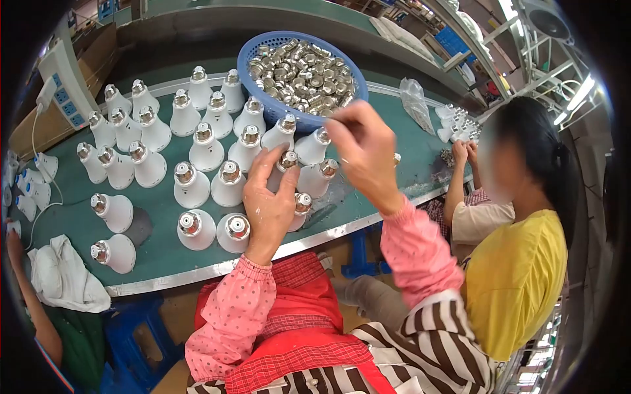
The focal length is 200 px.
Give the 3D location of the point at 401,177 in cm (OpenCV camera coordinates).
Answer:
(23.8, -6.2, 49.7)

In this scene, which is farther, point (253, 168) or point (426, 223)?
point (253, 168)

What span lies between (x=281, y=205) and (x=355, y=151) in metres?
0.114

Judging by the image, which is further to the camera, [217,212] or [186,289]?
[186,289]

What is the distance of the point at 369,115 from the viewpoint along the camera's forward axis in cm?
20.8

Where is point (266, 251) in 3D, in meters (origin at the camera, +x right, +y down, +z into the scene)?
(-0.059, 0.067, 0.256)

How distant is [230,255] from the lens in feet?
0.976

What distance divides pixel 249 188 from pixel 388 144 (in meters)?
0.180

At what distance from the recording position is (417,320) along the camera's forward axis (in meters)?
0.229

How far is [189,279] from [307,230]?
22.3 centimetres

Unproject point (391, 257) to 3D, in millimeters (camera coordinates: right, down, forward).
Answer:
(127, 90, 291)

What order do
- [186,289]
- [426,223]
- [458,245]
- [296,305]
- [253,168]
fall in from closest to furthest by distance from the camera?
[426,223] < [253,168] < [296,305] < [458,245] < [186,289]

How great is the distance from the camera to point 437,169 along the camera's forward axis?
1.989ft

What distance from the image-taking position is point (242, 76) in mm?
286

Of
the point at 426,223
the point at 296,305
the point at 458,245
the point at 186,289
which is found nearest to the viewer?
the point at 426,223

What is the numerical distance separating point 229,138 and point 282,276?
12.75 inches

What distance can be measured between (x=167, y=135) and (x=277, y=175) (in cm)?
23.1

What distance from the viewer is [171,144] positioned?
30.2 centimetres

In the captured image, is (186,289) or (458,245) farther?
(186,289)

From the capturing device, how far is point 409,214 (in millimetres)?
242

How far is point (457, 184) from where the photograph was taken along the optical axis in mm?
533

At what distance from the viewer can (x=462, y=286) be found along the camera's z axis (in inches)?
11.50

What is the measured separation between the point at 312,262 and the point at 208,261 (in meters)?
0.279
